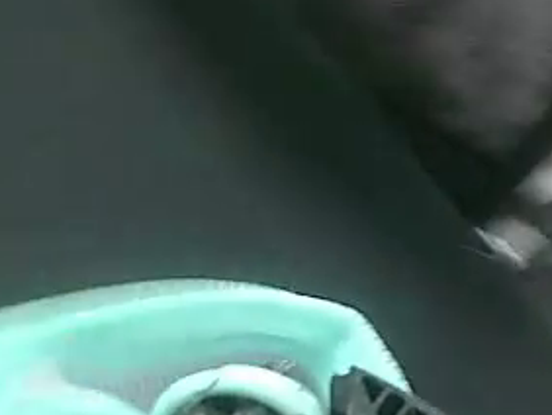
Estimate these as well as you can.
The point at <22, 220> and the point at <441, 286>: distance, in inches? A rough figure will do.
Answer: 8 inches
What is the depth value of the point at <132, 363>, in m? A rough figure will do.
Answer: 0.15 meters
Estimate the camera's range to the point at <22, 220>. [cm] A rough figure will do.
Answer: 41 centimeters
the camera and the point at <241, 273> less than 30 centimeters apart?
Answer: nope
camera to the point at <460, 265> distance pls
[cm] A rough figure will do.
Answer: 48 centimeters
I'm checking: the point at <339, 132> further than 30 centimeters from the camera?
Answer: yep
